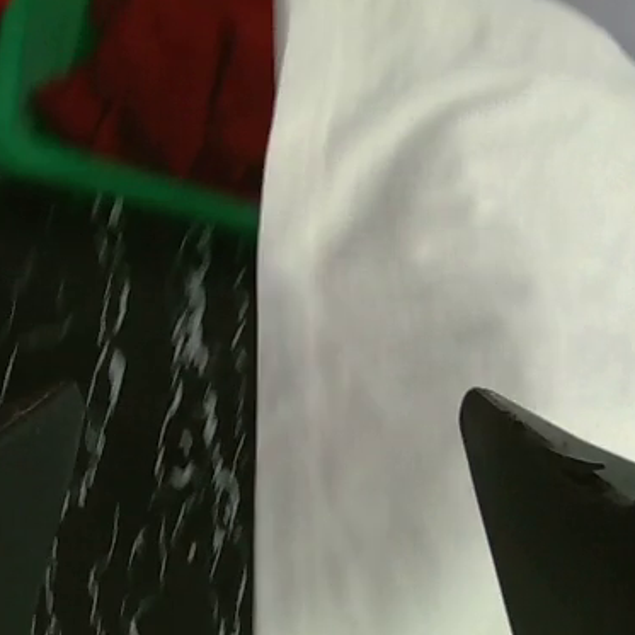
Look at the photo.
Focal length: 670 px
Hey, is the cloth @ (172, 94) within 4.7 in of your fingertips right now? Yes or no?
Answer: no
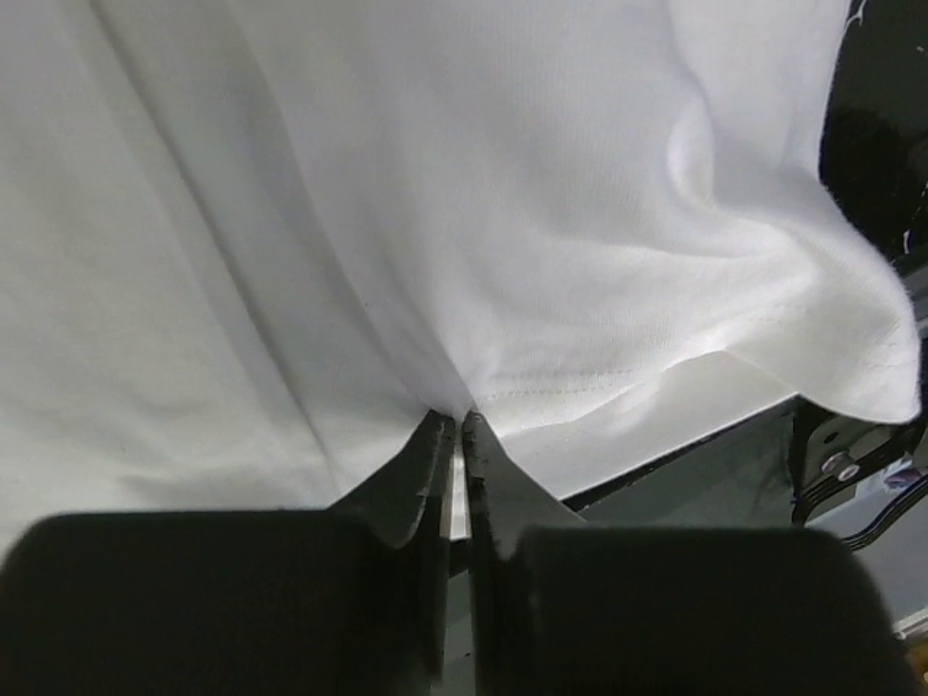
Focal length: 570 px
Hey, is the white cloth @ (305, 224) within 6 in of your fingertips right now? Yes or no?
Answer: yes
